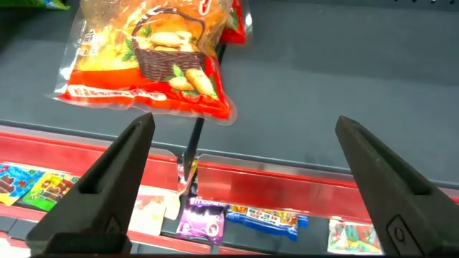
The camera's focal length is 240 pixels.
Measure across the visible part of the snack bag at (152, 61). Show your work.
Real size ≈ 14.6 cm
Opposite edges: (71, 61), (217, 61)
Size in the image = 217 − 71 = 146 px
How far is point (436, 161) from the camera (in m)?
0.20
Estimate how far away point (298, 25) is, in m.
0.32
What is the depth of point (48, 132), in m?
0.21
